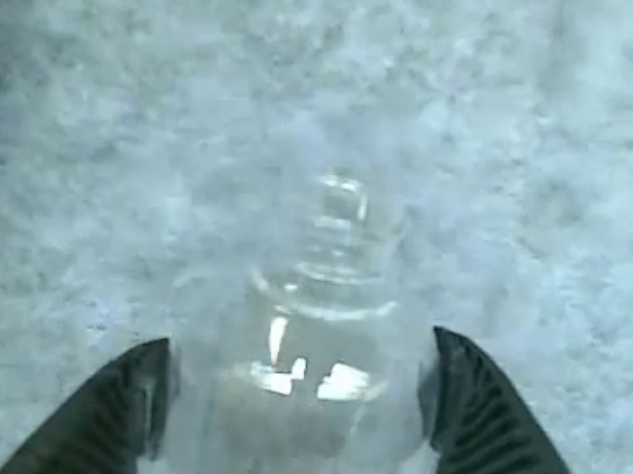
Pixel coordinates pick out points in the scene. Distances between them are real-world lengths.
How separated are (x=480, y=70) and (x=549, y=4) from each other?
0.014m

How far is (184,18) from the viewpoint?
0.118 meters

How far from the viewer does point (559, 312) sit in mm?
139

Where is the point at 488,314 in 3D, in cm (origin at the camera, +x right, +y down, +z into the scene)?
(3.2, 1.4, 13.9)

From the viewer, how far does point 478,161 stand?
127 mm

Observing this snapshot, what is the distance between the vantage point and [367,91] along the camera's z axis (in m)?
0.122

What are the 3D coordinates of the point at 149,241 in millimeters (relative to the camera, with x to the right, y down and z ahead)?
(-30, 1, 134)

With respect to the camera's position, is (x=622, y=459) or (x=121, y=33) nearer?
(x=121, y=33)

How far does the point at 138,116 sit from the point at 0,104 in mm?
23

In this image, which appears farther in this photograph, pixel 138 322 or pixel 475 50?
pixel 138 322

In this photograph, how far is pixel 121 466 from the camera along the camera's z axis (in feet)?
0.322

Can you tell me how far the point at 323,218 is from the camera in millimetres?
129

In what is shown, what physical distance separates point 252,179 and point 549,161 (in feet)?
0.167

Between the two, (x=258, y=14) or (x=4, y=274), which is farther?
(x=4, y=274)

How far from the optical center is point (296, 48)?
119 millimetres

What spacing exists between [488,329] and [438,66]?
0.051 meters

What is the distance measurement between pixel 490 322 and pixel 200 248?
0.055 metres

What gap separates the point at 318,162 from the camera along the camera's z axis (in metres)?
0.127

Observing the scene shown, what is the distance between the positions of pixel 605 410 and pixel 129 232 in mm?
98

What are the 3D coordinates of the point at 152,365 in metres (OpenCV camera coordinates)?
(-0.026, 0.021, 0.120)

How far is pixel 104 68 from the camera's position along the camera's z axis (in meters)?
0.121
